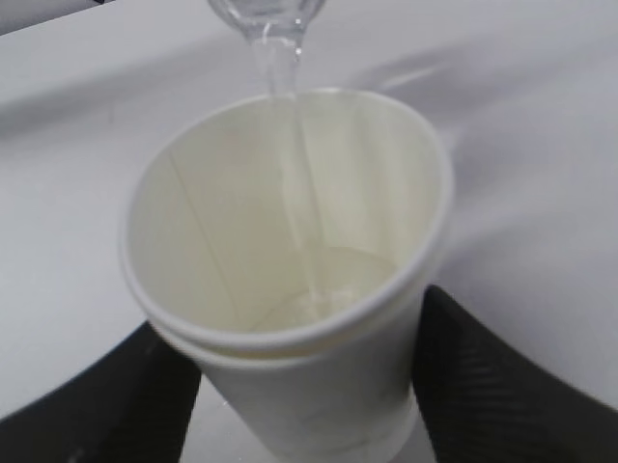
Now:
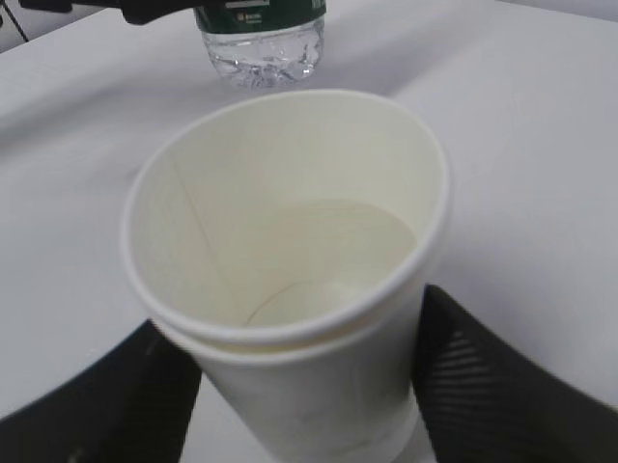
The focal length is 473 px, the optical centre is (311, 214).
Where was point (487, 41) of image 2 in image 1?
out of view
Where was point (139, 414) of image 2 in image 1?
on the gripper
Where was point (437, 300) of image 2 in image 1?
on the gripper
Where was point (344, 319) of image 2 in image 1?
moved
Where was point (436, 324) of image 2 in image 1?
on the gripper
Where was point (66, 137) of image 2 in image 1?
[235, 74]
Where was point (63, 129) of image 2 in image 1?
[232, 66]
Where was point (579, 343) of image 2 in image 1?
out of view
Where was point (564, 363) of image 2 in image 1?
out of view
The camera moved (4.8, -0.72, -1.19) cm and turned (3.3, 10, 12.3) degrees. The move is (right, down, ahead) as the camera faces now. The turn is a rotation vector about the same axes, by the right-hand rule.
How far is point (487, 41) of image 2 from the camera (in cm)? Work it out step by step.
Match in image 1: out of view, so can't triangulate
Depth by eye ≈ 33.3 cm
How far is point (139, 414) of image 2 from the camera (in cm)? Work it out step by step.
Match in image 1: it moves with the camera, so can't triangulate
Depth by eye ≈ 7.6 cm
